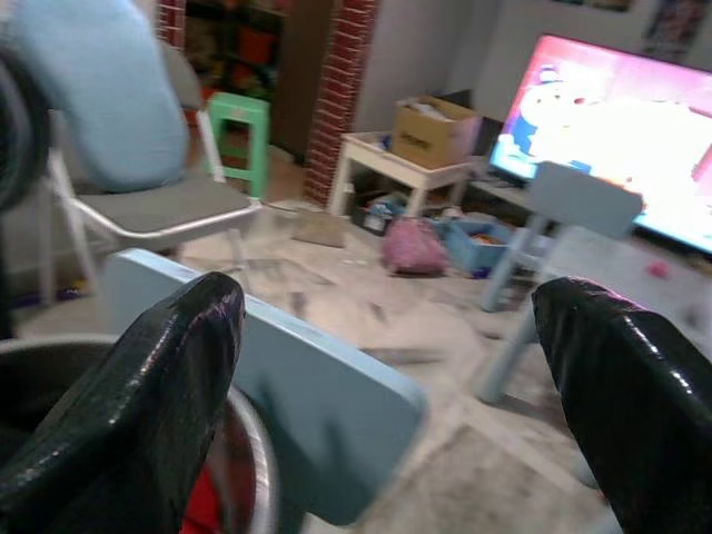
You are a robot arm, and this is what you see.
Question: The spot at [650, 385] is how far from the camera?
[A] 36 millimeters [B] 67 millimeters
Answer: B

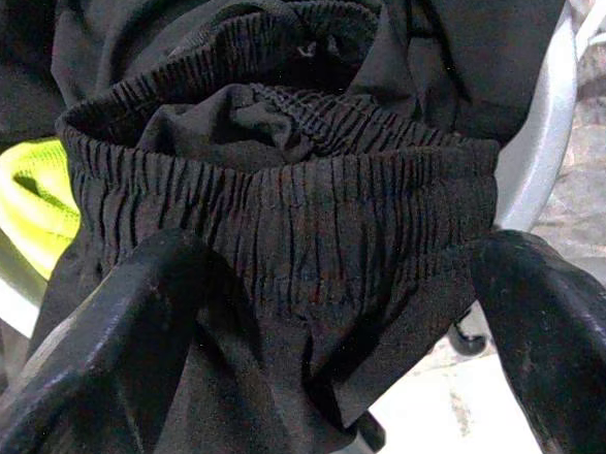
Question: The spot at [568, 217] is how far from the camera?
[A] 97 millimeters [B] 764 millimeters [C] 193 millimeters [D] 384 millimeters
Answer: B

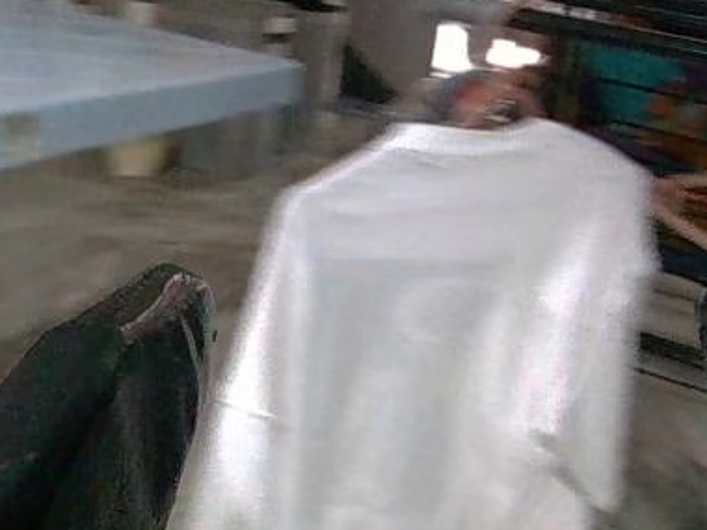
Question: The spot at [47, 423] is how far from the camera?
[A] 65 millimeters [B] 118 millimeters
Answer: A

